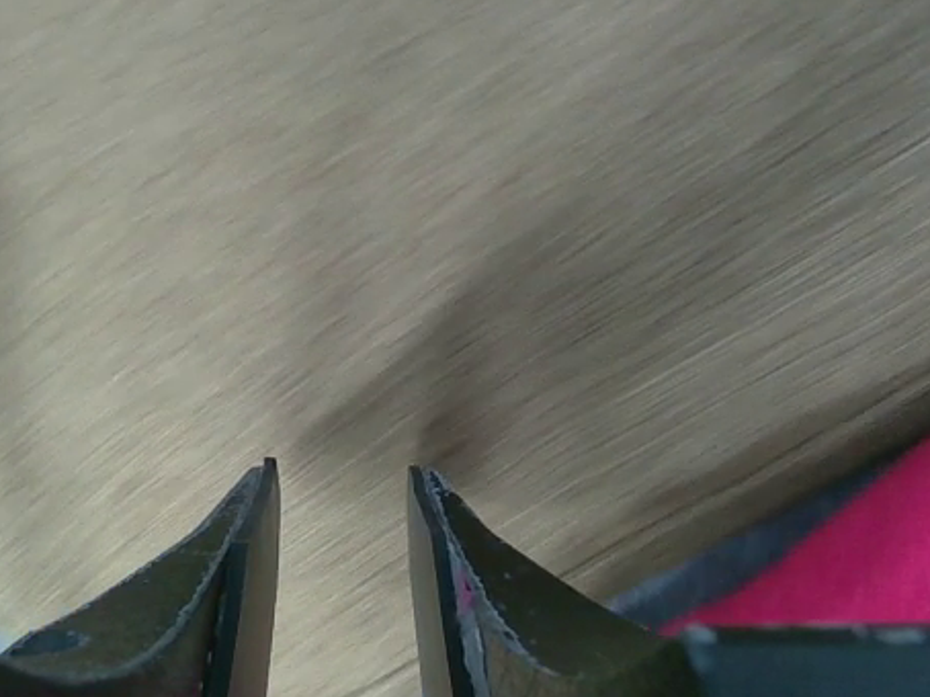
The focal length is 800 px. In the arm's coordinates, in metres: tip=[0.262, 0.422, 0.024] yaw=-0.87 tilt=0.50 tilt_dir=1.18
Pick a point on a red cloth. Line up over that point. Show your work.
Red cloth: at (918, 548)
Spot straight below the gripper: (354, 462)
Gap right in the image ≈ 0.089 m
Gap up in the image ≈ 0.010 m, after correcting for the viewing angle (in raw pixels, the point is below the landing spot)
Image right, in the arm's axes = (cos(yaw), sin(yaw)) = (cos(-0.87), sin(-0.87)) = (0.645, -0.764)
Image up, in the arm's axes = (-sin(yaw), cos(yaw)) = (0.764, 0.645)
Move = gap right * image right + gap up * image up = 0.089 * (0.645, -0.764) + 0.010 * (0.764, 0.645) = (0.065, -0.062) m
Target = tip + move = (0.262, 0.422) + (0.065, -0.062) = (0.327, 0.360) m
Distance to move = sqrt(0.065^2 + (-0.062)^2) = 0.090 m
Lined up already (within 0.02 m)? 0.090 >= 0.02, so no
